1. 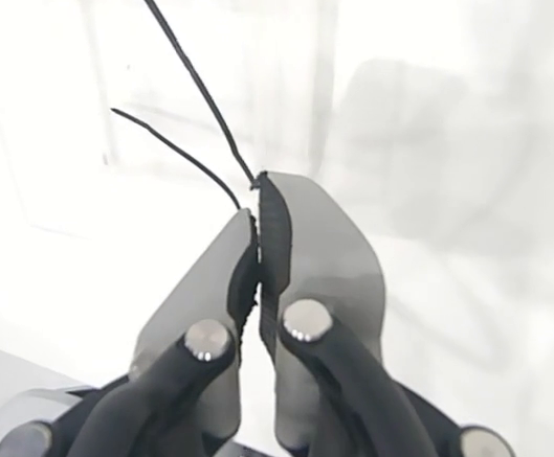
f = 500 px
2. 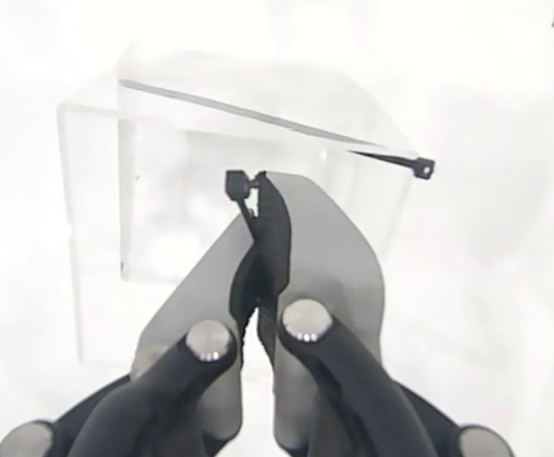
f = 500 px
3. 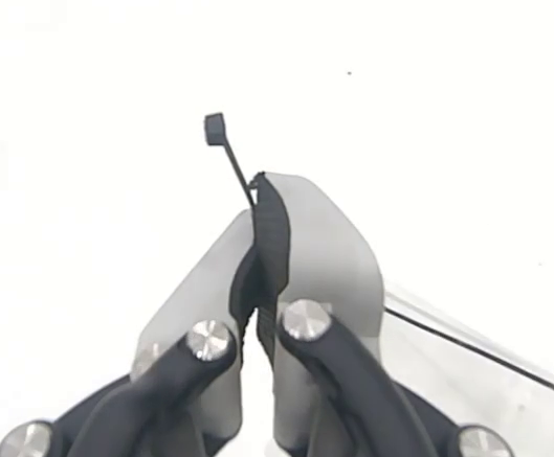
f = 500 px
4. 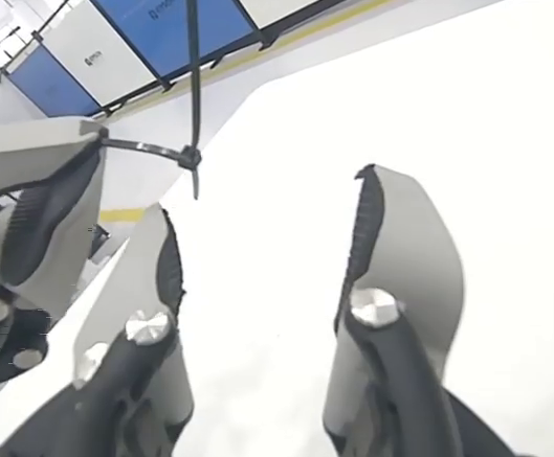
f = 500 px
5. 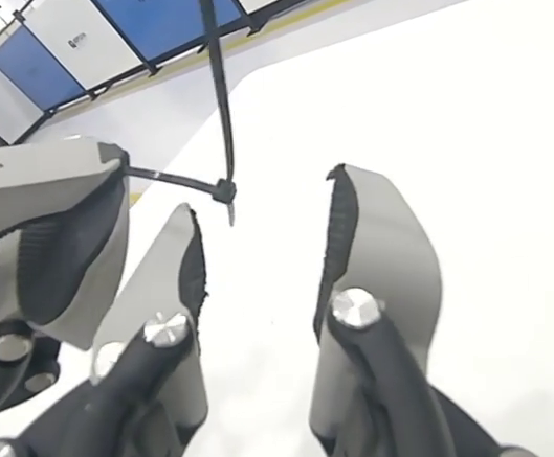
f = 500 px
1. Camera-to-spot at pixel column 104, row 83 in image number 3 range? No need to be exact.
Along the camera's viewing axis, the spot at pixel column 104, row 83 in image number 3 is 32 centimeters out.
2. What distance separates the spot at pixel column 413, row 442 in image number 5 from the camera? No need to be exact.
The camera sees the spot at pixel column 413, row 442 in image number 5 at a depth of 7 centimeters.
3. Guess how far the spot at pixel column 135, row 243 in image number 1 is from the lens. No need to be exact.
Along the camera's viewing axis, the spot at pixel column 135, row 243 in image number 1 is 22 centimeters out.
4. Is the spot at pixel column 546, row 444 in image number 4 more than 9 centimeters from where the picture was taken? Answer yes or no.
yes
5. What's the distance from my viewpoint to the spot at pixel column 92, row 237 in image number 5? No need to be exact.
The spot at pixel column 92, row 237 in image number 5 is at a depth of 16 centimeters.
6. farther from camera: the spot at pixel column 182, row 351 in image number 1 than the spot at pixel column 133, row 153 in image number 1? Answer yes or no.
no
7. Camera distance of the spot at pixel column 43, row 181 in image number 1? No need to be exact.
The distance between the lens and the spot at pixel column 43, row 181 in image number 1 is 22 centimeters.
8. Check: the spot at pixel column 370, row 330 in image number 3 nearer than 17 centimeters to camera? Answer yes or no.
yes
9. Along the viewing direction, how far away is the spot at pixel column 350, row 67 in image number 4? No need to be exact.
In camera coordinates, the spot at pixel column 350, row 67 in image number 4 has a depth of 56 centimeters.
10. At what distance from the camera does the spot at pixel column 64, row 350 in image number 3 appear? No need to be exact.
The spot at pixel column 64, row 350 in image number 3 appears at a camera distance of 26 centimeters.
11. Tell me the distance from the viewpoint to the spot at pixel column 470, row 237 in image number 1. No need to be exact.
Looking through the camera, the spot at pixel column 470, row 237 in image number 1 is about 16 centimeters away.
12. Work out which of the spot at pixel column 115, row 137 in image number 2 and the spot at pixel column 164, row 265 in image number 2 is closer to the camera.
Between the spot at pixel column 115, row 137 in image number 2 and the spot at pixel column 164, row 265 in image number 2, the one that comes first in depth is the spot at pixel column 115, row 137 in image number 2.
